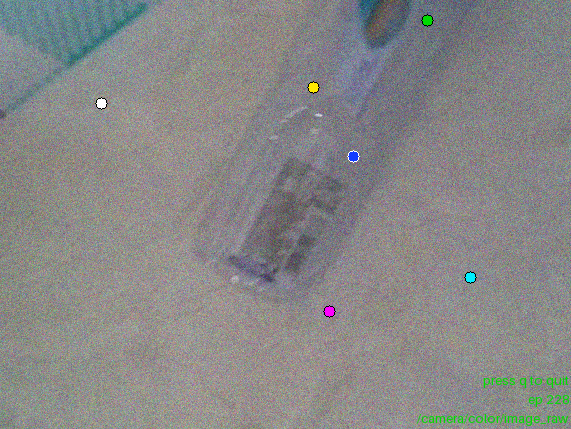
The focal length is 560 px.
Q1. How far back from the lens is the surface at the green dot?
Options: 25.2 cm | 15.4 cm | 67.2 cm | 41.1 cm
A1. 25.2 cm

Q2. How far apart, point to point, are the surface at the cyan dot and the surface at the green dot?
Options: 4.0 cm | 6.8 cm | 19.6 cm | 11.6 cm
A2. 11.6 cm

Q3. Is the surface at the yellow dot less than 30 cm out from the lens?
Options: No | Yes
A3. Yes

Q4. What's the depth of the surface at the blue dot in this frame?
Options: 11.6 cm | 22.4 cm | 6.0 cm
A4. 22.4 cm

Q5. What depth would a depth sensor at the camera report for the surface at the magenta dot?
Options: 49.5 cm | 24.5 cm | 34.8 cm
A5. 24.5 cm

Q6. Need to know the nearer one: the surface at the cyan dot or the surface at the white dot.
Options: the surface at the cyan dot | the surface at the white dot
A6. the surface at the cyan dot

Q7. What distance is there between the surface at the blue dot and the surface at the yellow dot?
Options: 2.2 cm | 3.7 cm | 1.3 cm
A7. 3.7 cm

